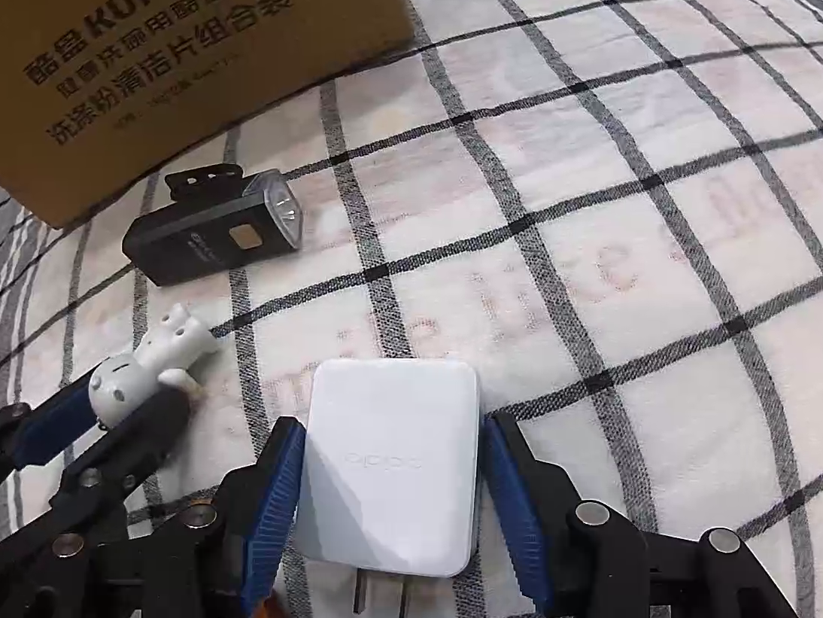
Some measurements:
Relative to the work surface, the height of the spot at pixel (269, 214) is 0.8 in.
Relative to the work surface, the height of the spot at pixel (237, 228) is 0.8 in.
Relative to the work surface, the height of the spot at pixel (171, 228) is 1.0 in.
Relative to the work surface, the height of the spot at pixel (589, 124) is 0.0 in.
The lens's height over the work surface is 5.1 in.
